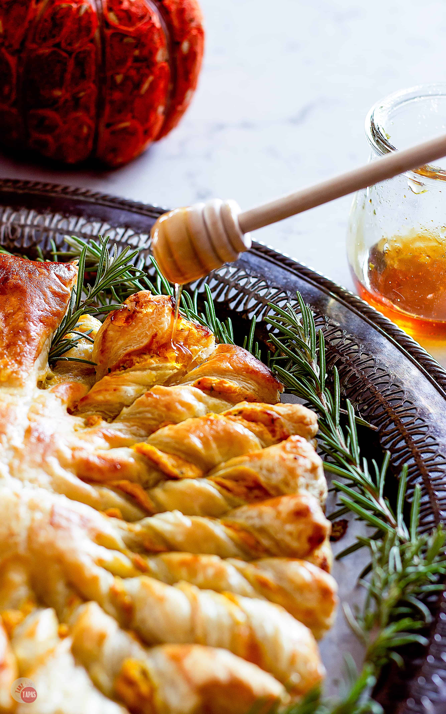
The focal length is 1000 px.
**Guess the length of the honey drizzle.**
That's around 3.2 cm.

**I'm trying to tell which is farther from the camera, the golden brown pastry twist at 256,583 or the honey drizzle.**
Looks like the honey drizzle.

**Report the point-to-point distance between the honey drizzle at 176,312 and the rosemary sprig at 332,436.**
Looks like 8.7 cm.

